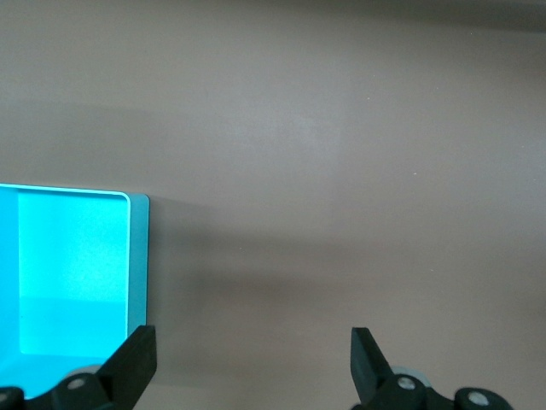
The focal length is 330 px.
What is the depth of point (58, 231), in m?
0.57
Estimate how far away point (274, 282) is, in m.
0.58
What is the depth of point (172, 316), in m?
0.59
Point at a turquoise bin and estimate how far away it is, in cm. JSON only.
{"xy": [74, 243], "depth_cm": 57.0}
